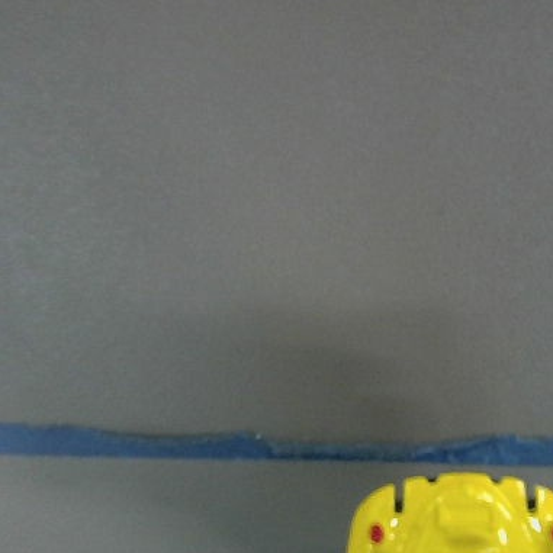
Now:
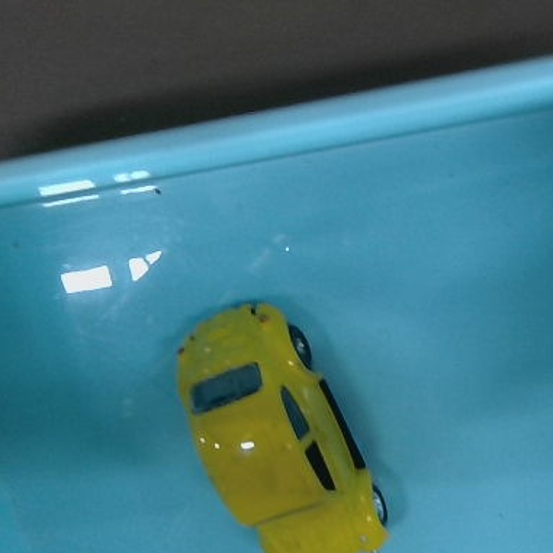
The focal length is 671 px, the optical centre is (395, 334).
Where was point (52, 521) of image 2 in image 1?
out of view
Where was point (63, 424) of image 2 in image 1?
out of view
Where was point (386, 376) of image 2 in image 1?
out of view
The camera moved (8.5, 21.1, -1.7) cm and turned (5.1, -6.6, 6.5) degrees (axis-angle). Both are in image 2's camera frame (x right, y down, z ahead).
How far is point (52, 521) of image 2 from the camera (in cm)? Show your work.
In image 1: out of view, so can't triangulate
Depth by eye ≈ 27.7 cm
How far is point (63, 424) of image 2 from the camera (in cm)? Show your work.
In image 1: out of view, so can't triangulate
Depth by eye ≈ 26.1 cm
